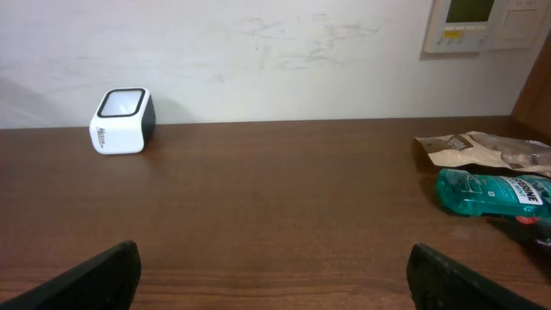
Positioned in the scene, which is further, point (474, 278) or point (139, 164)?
point (139, 164)

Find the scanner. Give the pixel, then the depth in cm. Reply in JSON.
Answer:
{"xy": [120, 120], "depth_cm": 48.8}

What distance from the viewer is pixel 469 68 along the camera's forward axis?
0.588 metres

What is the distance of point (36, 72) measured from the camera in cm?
57.2

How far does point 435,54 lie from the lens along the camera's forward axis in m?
0.572

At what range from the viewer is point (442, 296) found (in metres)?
0.077

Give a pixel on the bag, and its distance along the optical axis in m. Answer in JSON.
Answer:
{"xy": [482, 151], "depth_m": 0.424}

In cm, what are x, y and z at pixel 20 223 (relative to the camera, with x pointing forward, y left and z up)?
(35.5, 32.5, -8.9)

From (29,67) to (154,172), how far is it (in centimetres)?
38.6

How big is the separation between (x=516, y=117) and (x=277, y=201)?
0.613 m

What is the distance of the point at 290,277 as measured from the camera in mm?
280

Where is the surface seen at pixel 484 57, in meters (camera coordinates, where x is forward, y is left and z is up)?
(0.577, -0.441, 0.202)

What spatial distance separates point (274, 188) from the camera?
41.3 cm

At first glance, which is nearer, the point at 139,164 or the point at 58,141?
the point at 139,164

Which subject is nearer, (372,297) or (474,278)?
(474,278)

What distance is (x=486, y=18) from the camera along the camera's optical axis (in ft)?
1.745

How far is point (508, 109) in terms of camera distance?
25.13 inches

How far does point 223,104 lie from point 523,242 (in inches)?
21.17

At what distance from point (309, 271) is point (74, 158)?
18.44 inches
